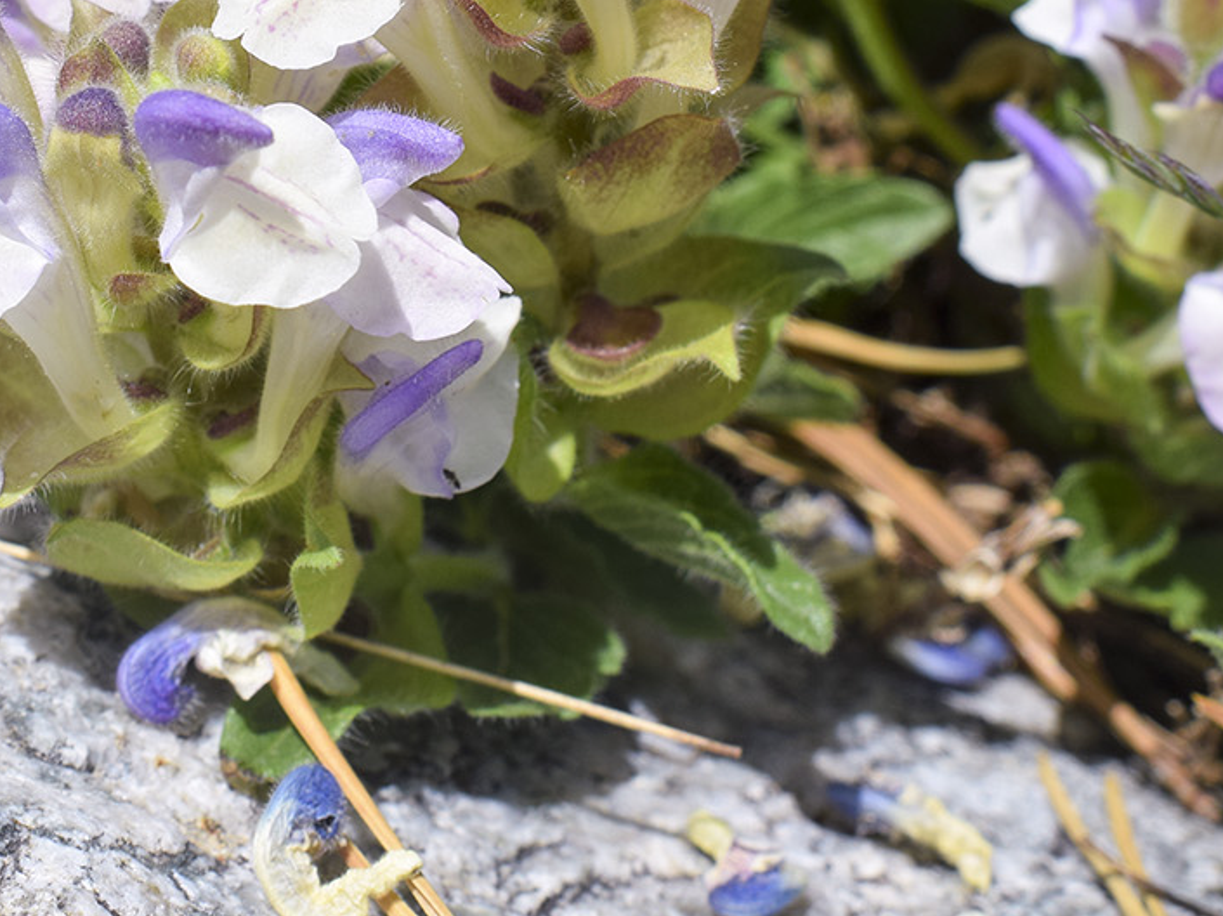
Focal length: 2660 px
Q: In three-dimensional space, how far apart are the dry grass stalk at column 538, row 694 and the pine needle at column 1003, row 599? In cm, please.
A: 7.0 centimetres.
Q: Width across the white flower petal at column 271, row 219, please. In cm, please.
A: 1.2 centimetres.
